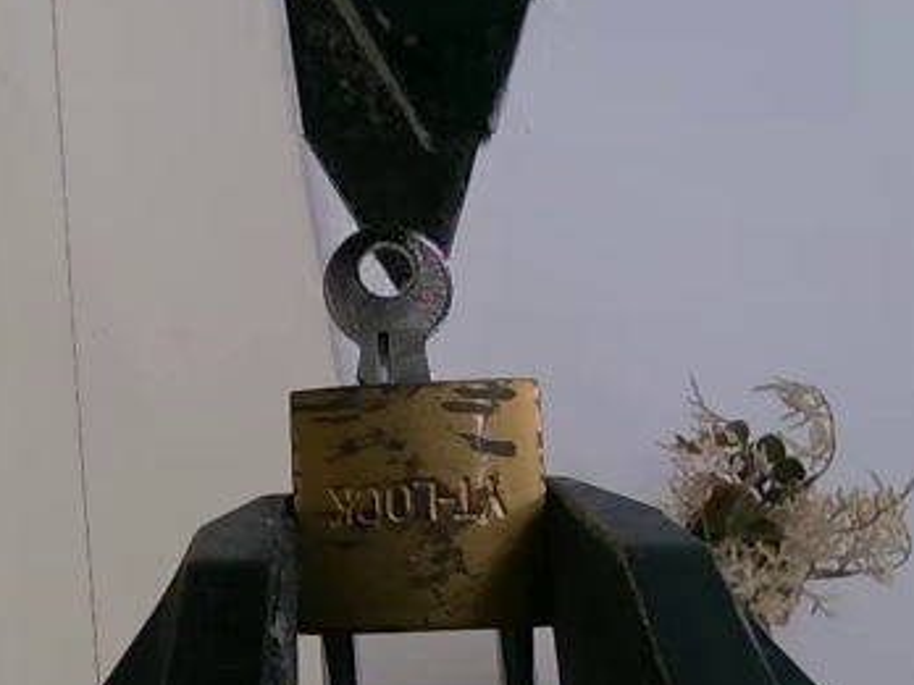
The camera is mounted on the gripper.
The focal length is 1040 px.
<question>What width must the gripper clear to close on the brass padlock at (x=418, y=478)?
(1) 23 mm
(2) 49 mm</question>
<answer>(1)</answer>
